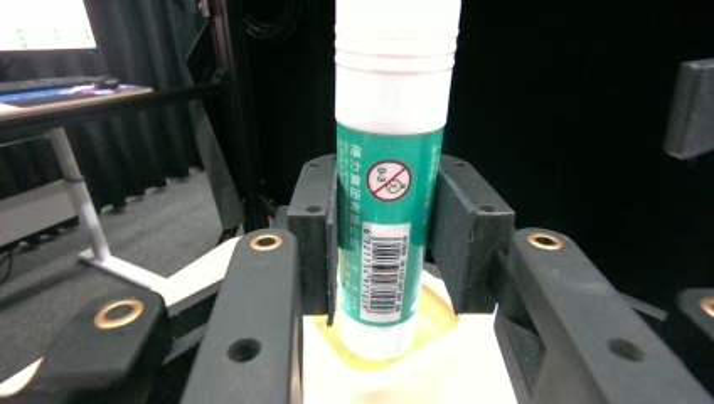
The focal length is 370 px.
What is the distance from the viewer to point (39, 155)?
167.6 centimetres

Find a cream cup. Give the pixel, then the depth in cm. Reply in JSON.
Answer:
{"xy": [438, 313], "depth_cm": 19.1}

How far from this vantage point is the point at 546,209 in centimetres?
95.7

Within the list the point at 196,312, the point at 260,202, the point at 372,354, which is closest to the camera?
the point at 196,312

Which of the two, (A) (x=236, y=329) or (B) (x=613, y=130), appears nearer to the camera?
(A) (x=236, y=329)

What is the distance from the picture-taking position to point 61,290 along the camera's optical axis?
145.9cm

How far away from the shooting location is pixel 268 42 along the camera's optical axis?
1.231 metres

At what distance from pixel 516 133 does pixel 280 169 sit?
87.3 centimetres

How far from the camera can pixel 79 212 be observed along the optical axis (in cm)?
146.1

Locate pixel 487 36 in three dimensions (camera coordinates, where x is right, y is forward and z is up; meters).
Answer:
(0.315, 0.876, 0.401)

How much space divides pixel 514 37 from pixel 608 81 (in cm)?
22.5

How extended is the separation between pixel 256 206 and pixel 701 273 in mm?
1318

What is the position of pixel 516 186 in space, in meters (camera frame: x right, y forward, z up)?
(0.426, 0.977, 0.044)

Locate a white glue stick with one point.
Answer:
(389, 211)

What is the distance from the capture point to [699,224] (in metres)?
0.791

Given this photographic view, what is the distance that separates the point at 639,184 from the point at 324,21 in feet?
3.054

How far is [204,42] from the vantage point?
122.4 centimetres

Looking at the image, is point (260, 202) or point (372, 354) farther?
point (260, 202)

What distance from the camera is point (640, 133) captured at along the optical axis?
788mm
